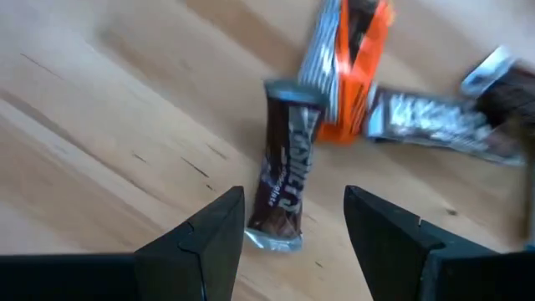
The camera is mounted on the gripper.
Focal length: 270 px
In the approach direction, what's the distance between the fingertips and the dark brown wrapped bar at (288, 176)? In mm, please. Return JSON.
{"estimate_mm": 21}
